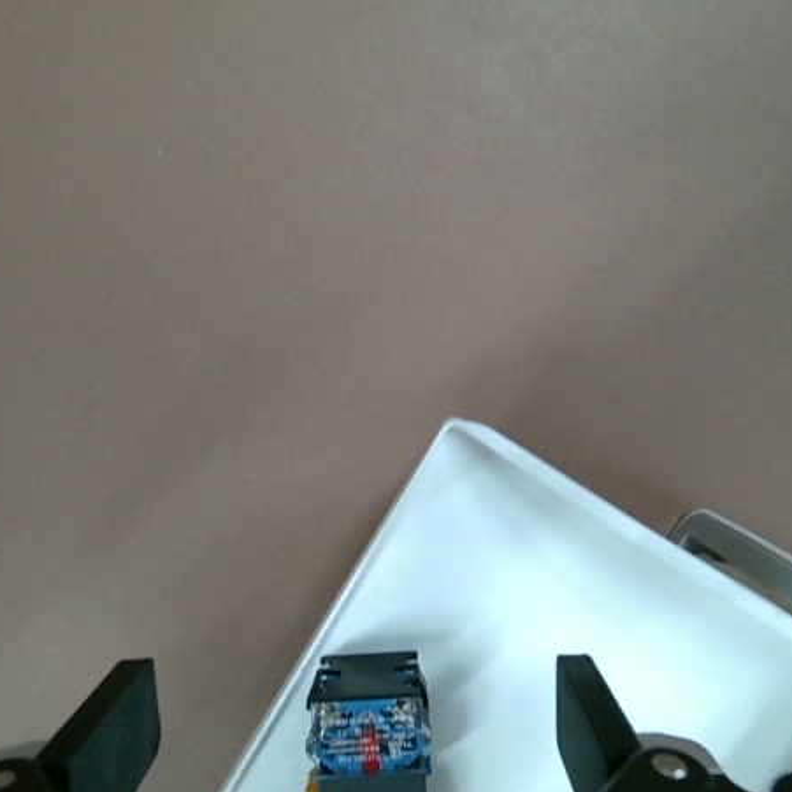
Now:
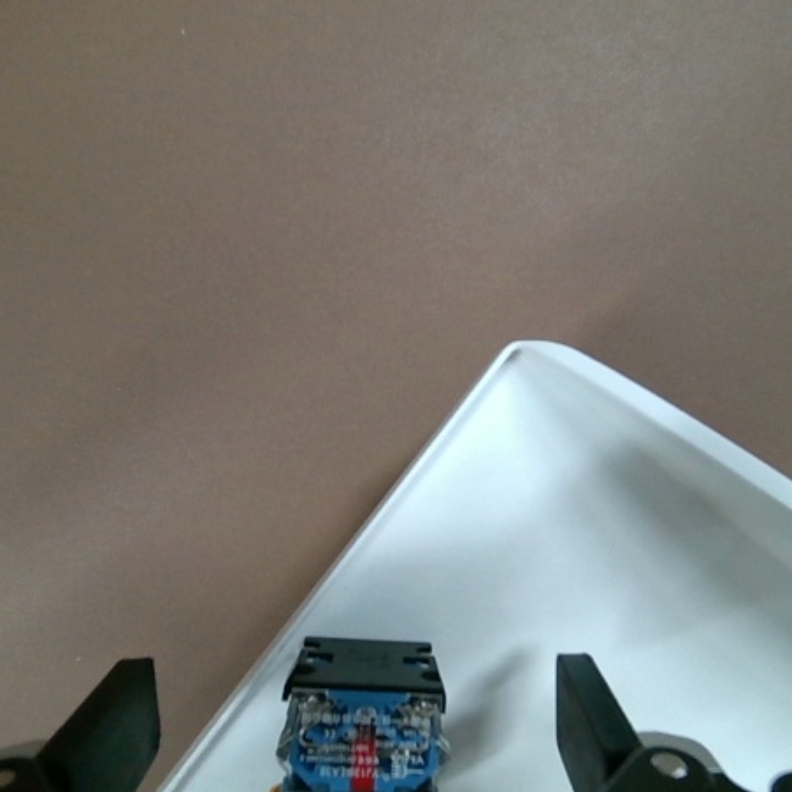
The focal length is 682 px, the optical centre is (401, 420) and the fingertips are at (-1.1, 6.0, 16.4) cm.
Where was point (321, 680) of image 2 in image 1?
[332, 695]
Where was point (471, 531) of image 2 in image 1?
[439, 561]
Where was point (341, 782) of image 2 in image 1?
[355, 765]
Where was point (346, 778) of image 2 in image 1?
[358, 762]
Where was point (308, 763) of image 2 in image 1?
[329, 754]
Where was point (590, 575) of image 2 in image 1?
[543, 585]
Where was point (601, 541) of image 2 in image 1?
[547, 558]
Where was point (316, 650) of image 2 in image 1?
[329, 668]
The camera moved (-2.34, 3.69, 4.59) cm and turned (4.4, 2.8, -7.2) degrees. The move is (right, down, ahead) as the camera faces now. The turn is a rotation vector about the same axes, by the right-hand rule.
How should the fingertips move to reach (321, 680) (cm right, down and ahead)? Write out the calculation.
Same point in image 1: (332, 695)
Lens distortion: small
With the camera's turn undone = (332, 695) rotated by (-4.4, -2.8, 7.2) degrees = (256, 747)
Parallax in y = 747 - 680 = 67 px
Pixels from centre = 747 - 420 = 327 px
Depth = (focal length * move down - pixels from centre * move ahead) / parallax = (682 * 3.69 - 327 * 4.59) / 67 = (2516.58 - 1500.93) / 67 = 1015.65 / 67 = 15.2 cm
Right of the camera = (x - centre x) * depth / focal length = (321 - 401) * 15.2 / 682 = -1.8 cm
Down from the camera = (y - centre y) * depth / focal length = (680 - 420) * 15.2 / 682 = 5.8 cm
Offset = (right, down, depth) - fingertips = (-1.8, 5.8, 15.2) - (-1.1, 6.0, 16.4) = (-0.7, -0.2, -1.2) cm
Would closing now pinch that exact spot? yes
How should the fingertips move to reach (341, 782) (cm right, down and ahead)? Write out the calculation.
Same point in image 1: (355, 765)
Lens distortion: small
With the camera's turn undone = (355, 765) rotated by (-4.4, -2.8, 7.2) degrees = (270, 825)
Parallax in x = 270 - 341 = -71 px
Pixels from centre = 270 - 401 = -131 px
Depth = (focal length * move right - pixels from centre * move ahead) / parallax = (682 * (-2.34) - (-131) * 4.59) / (-71) = (-1595.88 - (-601.29)) / (-71) = -994.59 / (-71) = 14.0 cm
Right of the camera = (x - centre x) * depth / focal length = (341 - 401) * 14.0 / 682 = -1.2 cm
Down from the camera = (y - centre y) * depth / focal length = (782 - 420) * 14.0 / 682 = 7.4 cm
Offset = (right, down, depth) - fingertips = (-1.2, 7.4, 14.0) - (-1.1, 6.0, 16.4) = (-0.1, 1.4, -2.4) cm
Would closing now pinch that exact spot? maybe
